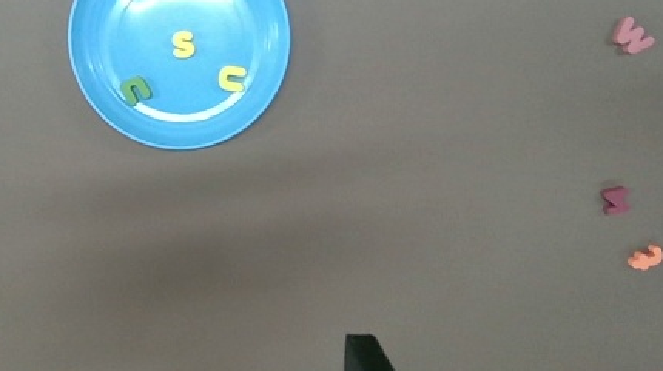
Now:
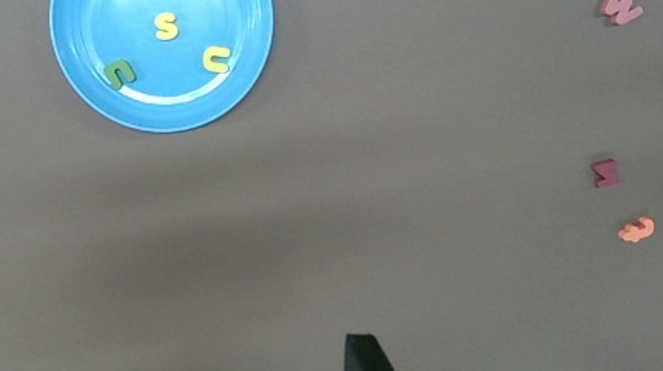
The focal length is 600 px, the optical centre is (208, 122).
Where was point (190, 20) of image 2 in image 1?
[207, 39]
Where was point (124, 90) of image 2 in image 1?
[139, 106]
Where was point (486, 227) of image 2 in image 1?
[495, 251]
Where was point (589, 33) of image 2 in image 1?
[601, 61]
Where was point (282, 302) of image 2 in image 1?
[291, 321]
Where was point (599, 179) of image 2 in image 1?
[608, 206]
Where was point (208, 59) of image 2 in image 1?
[224, 78]
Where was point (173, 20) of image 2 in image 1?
[190, 39]
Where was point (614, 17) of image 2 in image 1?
[626, 46]
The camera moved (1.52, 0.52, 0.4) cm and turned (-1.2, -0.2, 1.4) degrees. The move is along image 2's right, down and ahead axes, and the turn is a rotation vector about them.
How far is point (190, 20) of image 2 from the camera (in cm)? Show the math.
Same point in image 1: (207, 39)
Lens distortion: small
Without the rotation = (207, 39) rotated by (1.2, 0.2, -1.4) degrees = (207, 26)
Disparity in x = 207 - 190 = 17 px
Pixels from centre = 207 - 208 = -1 px
Depth = (focal length * move right - pixels from centre * move ahead) / disparity = (600 * 1.52 - (-1) * 0.4) / 17 = (912 - (-0.4)) / 17 = 912.4 / 17 = 53.7 cm
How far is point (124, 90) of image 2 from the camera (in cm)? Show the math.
Same point in image 1: (139, 106)
Lens distortion: small
Without the rotation = (139, 106) rotated by (1.2, 0.2, -1.4) degrees = (141, 95)
Disparity in x = 141 - 124 = 17 px
Pixels from centre = 141 - 208 = -67 px
Depth = (focal length * move right - pixels from centre * move ahead) / disparity = (600 * 1.52 - (-67) * 0.4) / 17 = (912 - (-26.8)) / 17 = 938.8 / 17 = 55.2 cm
